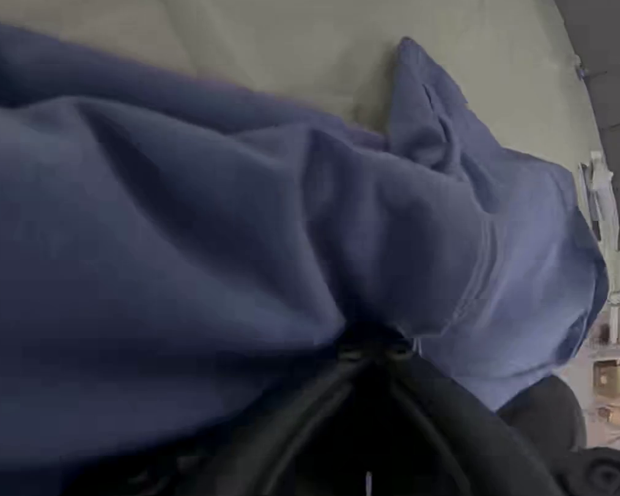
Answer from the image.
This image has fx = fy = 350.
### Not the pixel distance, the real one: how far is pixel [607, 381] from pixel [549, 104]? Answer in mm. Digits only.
3617

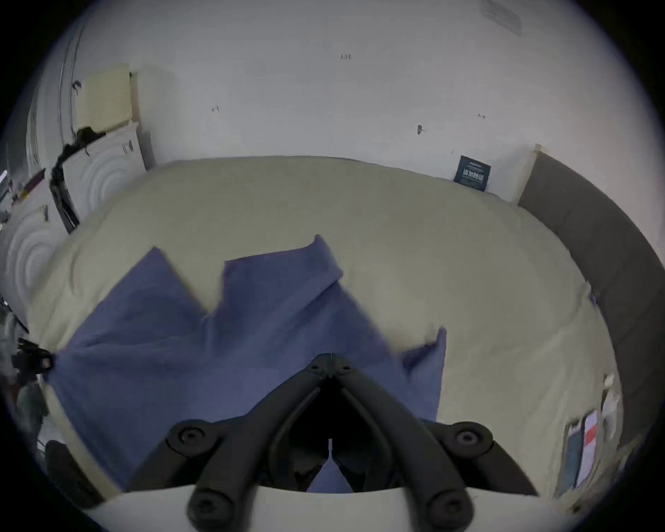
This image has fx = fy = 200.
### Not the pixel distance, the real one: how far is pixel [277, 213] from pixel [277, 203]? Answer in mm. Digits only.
51

